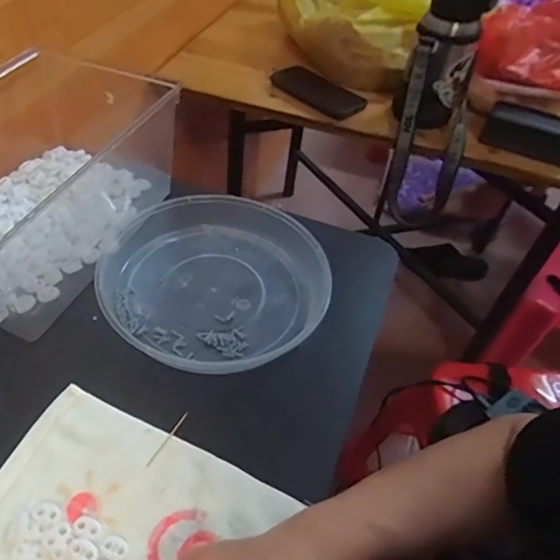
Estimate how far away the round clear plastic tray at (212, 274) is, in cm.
53.8
